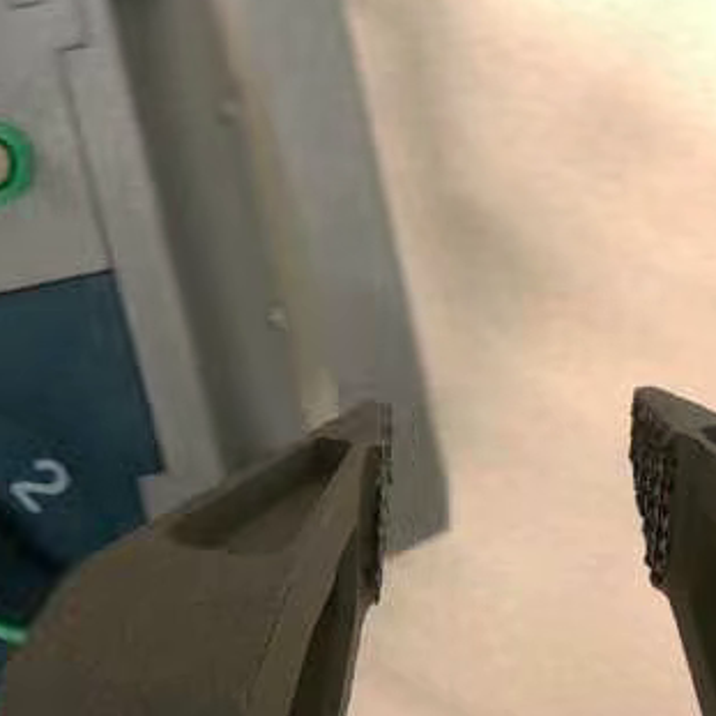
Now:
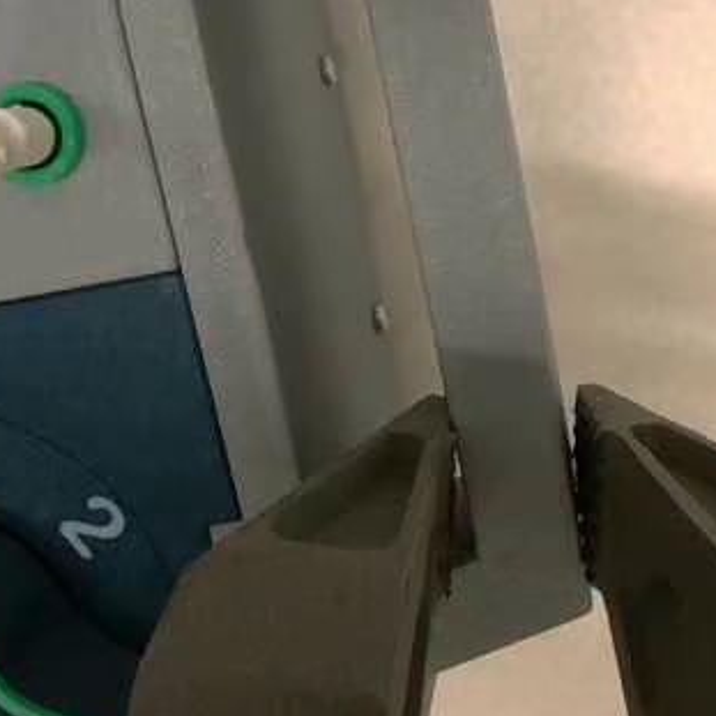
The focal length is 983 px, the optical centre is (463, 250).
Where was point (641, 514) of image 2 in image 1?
on the gripper
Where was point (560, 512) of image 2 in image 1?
moved
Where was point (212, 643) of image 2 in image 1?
on the gripper
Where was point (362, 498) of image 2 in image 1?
on the gripper
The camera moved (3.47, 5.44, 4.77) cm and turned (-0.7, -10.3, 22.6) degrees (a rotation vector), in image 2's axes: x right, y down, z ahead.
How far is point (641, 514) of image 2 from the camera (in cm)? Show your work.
Same point in image 1: it moves with the camera, so can't triangulate
Depth: about 10.6 cm
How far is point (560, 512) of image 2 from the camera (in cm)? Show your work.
Same point in image 1: it moved, so can't triangulate
Depth: about 12.6 cm
